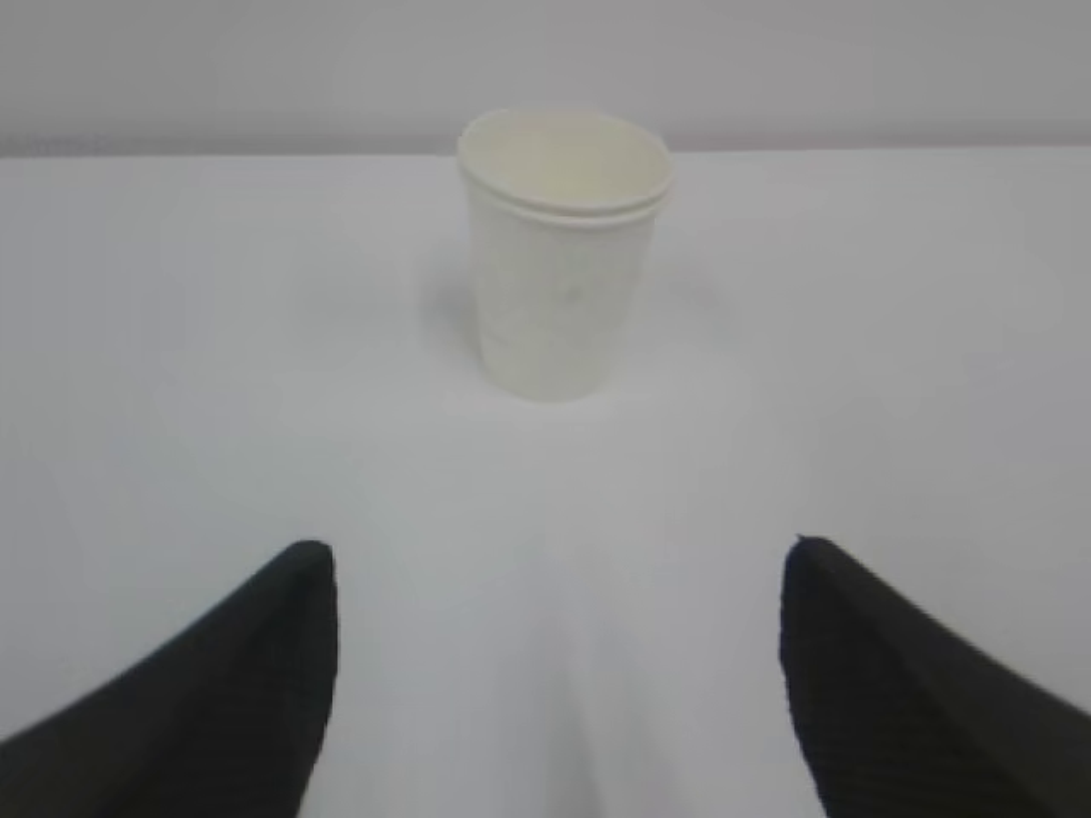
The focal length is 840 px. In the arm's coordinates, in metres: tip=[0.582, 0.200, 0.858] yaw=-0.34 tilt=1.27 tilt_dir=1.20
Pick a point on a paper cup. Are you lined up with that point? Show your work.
Paper cup: pixel (563, 256)
Spot straight below the gripper: below the image
Error right in the image ≈ 0.006 m
Error up in the image ≈ 0.162 m
Image right, in the arm's axes = (cos(yaw), sin(yaw)) = (cos(-0.34), sin(-0.34)) = (0.943, -0.333)
Image up, in the arm's axes = (-sin(yaw), cos(yaw)) = (0.333, 0.943)
Move = error right * image right + error up * image up = 0.006 * (0.943, -0.333) + 0.162 * (0.333, 0.943) = (0.060, 0.151) m
Goal = tip + move = (0.582, 0.200) + (0.060, 0.151) = (0.642, 0.351) m
Length of the move = sqrt(0.060^2 + 0.151^2) = 0.162 m
Lined up (within 0.02 m)? 0.162 >= 0.02, so no
